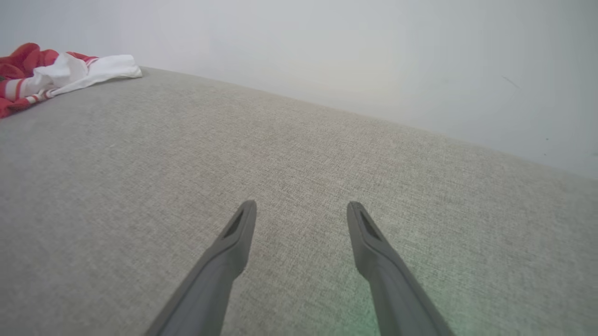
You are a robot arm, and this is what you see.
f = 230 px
Q: If I'm looking through this camera, how far away is the spot at pixel [172, 284]? (in millimeters) Answer in JSON.
A: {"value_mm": 117}
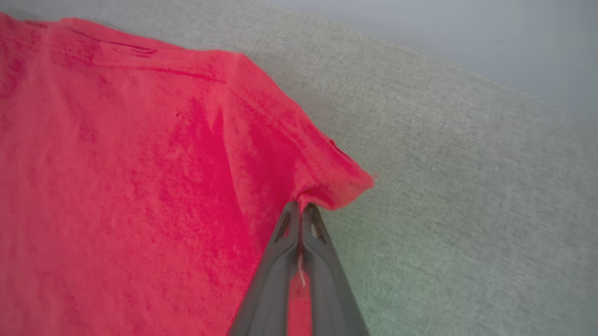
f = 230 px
Q: If I'm looking through this camera, how far away is the garment at [140, 177]? (in millimeters) Answer in JSON.
A: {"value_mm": 152}
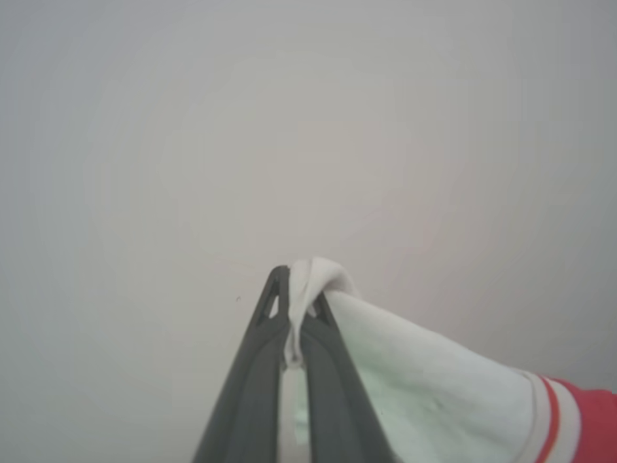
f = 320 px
Q: If I'm looking through this camera, how far away is the spot at pixel [510, 122]? (in millimeters) Answer in JSON.
A: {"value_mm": 429}
